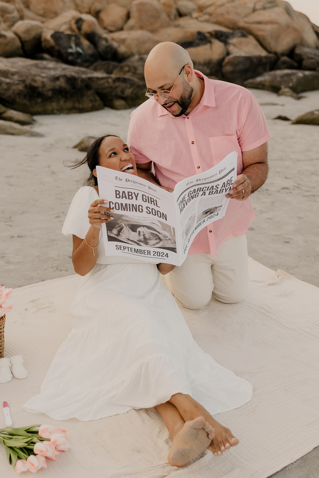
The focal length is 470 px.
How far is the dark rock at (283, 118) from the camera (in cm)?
872.7
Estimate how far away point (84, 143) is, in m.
6.512
